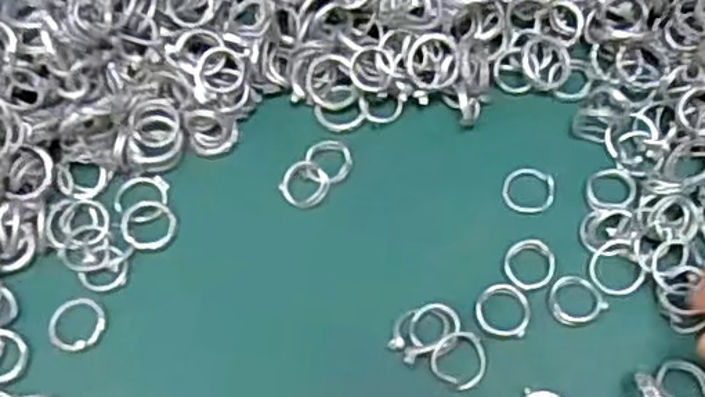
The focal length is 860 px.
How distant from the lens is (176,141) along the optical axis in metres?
0.38

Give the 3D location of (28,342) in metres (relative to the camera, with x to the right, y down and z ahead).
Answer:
(-0.129, 0.057, 0.346)

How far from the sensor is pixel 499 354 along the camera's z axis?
0.32m

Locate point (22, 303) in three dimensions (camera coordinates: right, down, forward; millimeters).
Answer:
(-135, 43, 355)

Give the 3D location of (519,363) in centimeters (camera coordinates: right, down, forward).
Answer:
(6.3, 6.2, 32.1)

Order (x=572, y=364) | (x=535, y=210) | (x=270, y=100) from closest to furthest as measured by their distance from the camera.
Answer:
(x=572, y=364), (x=535, y=210), (x=270, y=100)

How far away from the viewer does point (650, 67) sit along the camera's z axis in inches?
14.64

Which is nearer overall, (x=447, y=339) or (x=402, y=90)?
(x=447, y=339)

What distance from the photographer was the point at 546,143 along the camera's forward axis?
36.5 cm

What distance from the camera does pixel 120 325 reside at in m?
0.35

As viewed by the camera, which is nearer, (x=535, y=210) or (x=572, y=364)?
(x=572, y=364)

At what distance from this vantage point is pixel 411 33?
36.7 centimetres

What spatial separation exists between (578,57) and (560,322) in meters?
0.12

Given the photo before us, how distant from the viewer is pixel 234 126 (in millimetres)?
381

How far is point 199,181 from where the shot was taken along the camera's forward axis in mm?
373

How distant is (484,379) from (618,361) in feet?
0.17

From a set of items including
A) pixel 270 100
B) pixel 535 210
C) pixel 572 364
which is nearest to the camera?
pixel 572 364

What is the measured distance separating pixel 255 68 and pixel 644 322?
19.5cm

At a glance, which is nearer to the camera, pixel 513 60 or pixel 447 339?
pixel 447 339

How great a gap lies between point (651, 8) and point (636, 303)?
131mm

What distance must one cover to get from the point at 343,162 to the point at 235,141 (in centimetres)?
5.0

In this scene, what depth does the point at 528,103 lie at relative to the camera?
1.231 ft
